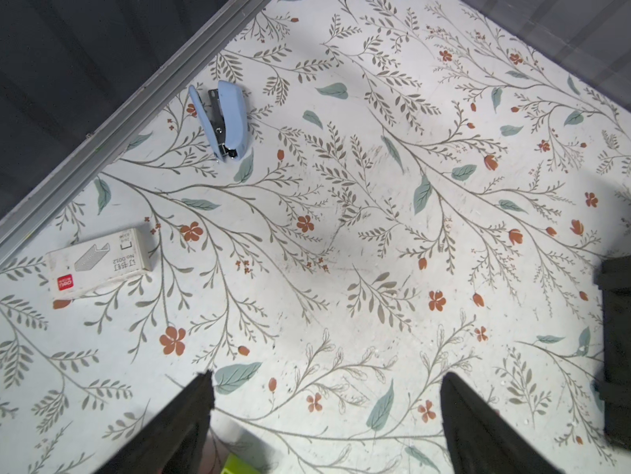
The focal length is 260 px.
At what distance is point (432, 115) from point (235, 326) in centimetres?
26.4

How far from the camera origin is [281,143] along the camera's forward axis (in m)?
0.241

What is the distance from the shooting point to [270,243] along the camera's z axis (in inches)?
8.57

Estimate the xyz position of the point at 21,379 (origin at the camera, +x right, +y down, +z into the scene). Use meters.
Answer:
(-0.189, 0.086, 0.177)

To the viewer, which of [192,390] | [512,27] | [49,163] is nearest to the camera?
[192,390]

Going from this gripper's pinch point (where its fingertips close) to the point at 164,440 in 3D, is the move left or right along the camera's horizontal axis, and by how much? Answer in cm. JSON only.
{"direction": "left", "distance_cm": 4.2}

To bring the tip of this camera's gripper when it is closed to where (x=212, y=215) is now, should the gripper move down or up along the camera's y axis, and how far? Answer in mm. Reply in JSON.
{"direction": "up", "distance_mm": 66}

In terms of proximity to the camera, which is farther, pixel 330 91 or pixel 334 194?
pixel 330 91

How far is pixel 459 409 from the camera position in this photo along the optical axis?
0.263 feet

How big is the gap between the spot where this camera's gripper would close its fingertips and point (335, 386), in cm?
11.5

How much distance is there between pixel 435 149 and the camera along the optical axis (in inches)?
10.25

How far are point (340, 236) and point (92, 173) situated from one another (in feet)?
0.663

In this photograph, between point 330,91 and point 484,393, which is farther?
point 330,91

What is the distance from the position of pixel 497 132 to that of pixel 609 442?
0.899ft

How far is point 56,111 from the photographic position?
0.234 metres

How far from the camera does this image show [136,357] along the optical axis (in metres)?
0.187

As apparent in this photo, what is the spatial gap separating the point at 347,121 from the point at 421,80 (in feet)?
0.328

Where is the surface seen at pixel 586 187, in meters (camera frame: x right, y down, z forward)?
(0.289, -0.049, 0.272)

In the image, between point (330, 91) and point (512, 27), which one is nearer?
point (330, 91)

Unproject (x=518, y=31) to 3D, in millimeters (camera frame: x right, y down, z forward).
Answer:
(269, -255, 340)

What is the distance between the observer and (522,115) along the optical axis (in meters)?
0.286

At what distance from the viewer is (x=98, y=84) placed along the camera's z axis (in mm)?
252

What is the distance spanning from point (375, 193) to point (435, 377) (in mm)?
150

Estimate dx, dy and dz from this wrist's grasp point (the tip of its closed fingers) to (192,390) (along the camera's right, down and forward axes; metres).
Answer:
(-0.042, -0.005, -0.011)

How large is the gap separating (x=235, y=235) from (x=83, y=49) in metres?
0.195

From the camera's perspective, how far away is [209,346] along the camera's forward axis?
194 millimetres

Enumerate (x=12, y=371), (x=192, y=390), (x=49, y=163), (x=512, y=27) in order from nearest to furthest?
(x=192, y=390)
(x=12, y=371)
(x=49, y=163)
(x=512, y=27)
